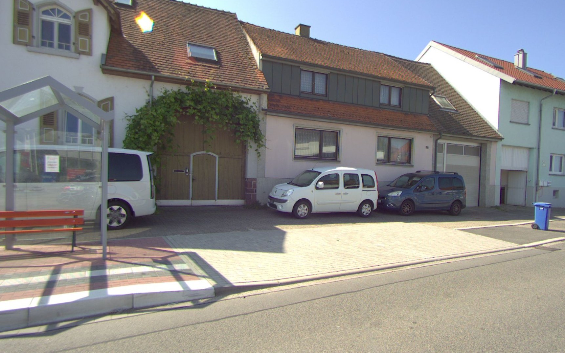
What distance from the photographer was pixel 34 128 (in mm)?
10226

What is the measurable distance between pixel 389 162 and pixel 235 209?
26.6 ft

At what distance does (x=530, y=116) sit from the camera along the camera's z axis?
786 inches

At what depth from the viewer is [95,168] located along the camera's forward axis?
21.8 feet

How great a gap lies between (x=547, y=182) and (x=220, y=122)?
2160 cm

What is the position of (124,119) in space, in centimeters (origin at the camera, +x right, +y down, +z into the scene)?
(-543, -187, 1117)

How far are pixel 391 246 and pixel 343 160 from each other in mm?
7652

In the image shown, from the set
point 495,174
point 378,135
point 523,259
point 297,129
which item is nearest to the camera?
point 523,259

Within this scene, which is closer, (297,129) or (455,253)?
(455,253)

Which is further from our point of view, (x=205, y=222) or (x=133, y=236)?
(x=205, y=222)

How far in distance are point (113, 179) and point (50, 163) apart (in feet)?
5.72

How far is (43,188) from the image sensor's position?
7.35m

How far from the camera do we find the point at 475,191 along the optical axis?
1872 centimetres

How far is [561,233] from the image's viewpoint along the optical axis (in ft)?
33.0

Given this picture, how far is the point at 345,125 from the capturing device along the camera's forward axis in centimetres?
1467

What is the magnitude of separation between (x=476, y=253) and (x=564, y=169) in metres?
20.5

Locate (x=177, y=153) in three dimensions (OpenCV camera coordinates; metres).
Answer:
(-3.85, -0.82, 11.97)

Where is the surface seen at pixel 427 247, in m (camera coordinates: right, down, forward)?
(3.36, 1.59, 7.44)

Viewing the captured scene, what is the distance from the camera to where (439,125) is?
55.0ft

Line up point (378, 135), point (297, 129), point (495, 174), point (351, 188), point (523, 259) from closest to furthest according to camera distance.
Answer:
point (523, 259)
point (351, 188)
point (297, 129)
point (378, 135)
point (495, 174)

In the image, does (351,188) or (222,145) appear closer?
(351,188)

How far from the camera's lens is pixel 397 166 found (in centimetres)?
1593

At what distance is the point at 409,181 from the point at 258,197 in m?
7.28
